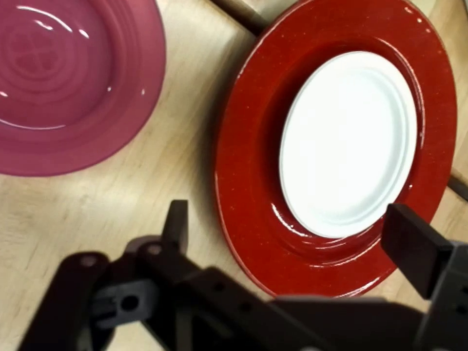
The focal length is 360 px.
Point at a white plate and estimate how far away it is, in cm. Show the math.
Position in the image: (350, 127)
Endpoints: (325, 237), (371, 52)
Size in pixels = √((371 - 325)² + (237 - 52)²) = 191 px
Physical size ≈ 15.1 cm
Distance = focal length × physical size / size in pixels = 360 × 15.1 / 191 = 28.5 cm
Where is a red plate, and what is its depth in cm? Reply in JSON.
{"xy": [296, 262], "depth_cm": 29.3}
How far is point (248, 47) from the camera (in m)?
0.252
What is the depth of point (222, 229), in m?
0.244
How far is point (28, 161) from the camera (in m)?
0.180
